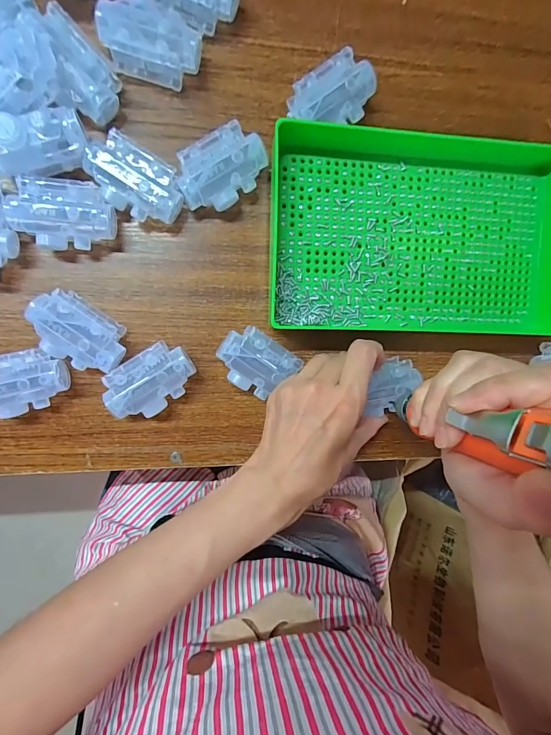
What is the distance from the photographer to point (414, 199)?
0.31 m

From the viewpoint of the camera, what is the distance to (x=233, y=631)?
25.9cm

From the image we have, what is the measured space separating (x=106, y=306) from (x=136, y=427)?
0.10m

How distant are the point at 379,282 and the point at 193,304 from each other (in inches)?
6.08

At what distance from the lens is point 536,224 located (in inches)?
12.93

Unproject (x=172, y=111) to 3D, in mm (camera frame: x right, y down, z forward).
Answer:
(-80, -196, 290)

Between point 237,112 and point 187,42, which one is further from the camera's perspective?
point 237,112

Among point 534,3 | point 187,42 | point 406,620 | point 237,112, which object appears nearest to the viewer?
point 187,42

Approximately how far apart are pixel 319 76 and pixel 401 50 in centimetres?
9.3

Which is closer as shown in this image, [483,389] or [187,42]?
[483,389]

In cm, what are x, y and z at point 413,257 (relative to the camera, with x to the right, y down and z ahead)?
(11.5, -9.1, 31.5)

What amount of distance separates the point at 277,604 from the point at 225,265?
0.27 meters

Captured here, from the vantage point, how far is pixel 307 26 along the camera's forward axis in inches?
11.90

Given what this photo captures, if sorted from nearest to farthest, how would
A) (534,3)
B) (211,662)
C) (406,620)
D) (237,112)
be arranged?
1. (211,662)
2. (237,112)
3. (534,3)
4. (406,620)

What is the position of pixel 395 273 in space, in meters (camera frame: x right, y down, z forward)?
(0.100, -0.078, 0.314)

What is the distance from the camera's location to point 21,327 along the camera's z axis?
28.1 centimetres

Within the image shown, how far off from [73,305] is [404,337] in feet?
0.87

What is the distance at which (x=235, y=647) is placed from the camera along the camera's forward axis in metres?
0.23

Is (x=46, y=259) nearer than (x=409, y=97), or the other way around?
(x=46, y=259)

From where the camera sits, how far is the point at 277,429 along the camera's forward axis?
259 mm

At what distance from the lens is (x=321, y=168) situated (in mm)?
301

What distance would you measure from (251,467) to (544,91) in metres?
0.41

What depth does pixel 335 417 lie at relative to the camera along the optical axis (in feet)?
0.81
